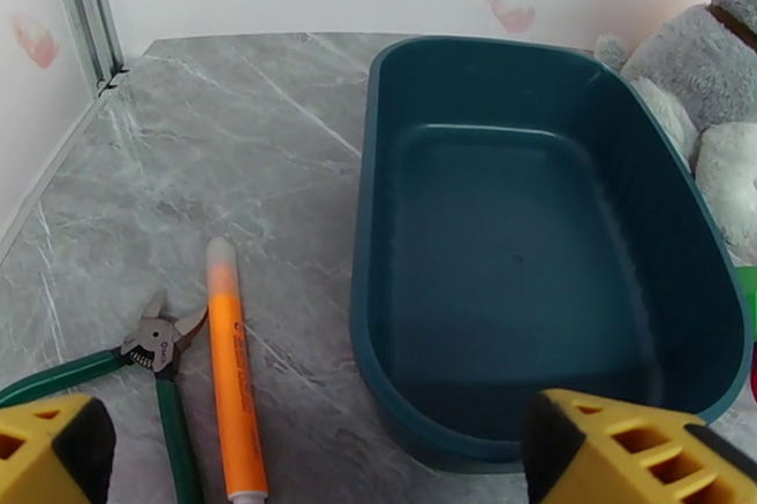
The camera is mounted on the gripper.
<question>Moving the orange marker at [233, 369] horizontally to reach the teal tray at [362, 289]: right or left?</question>
<answer>Right</answer>
<question>Does moving the gripper forward 5.6 cm result in the fingertips passing the orange marker at [233, 369]? Answer yes or no.</question>
<answer>No</answer>
<question>Moving 10 cm along the pointing direction, do the gripper's fingertips overshoot the teal tray at [362, 289]? Answer yes or no.</question>
<answer>Yes</answer>
<question>If the robot picked up the orange marker at [233, 369], which way would it have to carry it in the image to reach the teal tray at [362, 289], down or up?</question>
<answer>Up</answer>
